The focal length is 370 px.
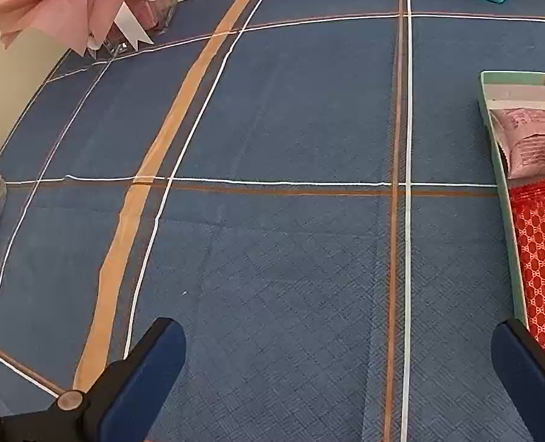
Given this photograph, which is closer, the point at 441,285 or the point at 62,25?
the point at 441,285

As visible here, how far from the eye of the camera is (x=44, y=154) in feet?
1.42

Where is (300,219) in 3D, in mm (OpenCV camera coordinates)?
(19, -1, 262)

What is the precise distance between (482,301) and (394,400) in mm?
79

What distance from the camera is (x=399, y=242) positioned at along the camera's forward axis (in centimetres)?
23.0

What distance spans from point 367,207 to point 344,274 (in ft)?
0.17

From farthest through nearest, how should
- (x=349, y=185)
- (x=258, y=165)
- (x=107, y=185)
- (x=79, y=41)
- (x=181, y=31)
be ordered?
1. (x=181, y=31)
2. (x=79, y=41)
3. (x=107, y=185)
4. (x=258, y=165)
5. (x=349, y=185)

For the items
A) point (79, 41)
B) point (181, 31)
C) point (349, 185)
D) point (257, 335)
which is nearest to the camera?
point (257, 335)

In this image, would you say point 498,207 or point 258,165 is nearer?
point 498,207

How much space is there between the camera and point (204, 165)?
316mm

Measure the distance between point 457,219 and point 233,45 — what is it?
321 mm

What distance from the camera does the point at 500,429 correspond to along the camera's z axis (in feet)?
0.50

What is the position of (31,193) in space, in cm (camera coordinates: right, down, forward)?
(-30.9, -3.3, 40.1)

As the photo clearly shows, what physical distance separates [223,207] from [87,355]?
167 millimetres

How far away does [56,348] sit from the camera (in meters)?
0.27

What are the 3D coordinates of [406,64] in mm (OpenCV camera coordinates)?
(119, -144, 303)

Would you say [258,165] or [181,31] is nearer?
[258,165]

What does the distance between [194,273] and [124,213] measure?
10.5 cm

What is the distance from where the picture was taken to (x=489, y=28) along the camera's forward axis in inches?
11.75

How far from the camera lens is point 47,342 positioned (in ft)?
0.92

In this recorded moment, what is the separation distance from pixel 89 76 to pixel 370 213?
492mm

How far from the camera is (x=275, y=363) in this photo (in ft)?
0.71

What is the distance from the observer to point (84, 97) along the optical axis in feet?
1.55
